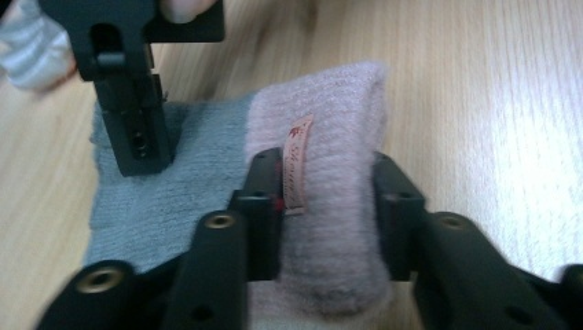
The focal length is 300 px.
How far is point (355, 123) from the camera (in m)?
0.09
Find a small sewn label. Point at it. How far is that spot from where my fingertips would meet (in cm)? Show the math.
Where the fingertips would meet: pixel (316, 185), depth ≈ 11.4 cm
Small sewn label: pixel (296, 161), depth ≈ 9.5 cm
Ahead = object depth - fingertip depth = 9.5 - 11.4 = -1.9 cm
Right of the fingertips ≈ -0.8 cm
Down from the fingertips ≈ -0.9 cm
Total distance = sqrt(ahead^2 + right^2 + down^2) = sqrt((-1.9)^2 + (-0.8)^2 + (-0.9)^2) = 2.2 cm
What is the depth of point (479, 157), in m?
0.11
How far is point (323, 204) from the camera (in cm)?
8.8
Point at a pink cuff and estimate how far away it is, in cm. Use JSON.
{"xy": [336, 138], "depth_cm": 9.3}
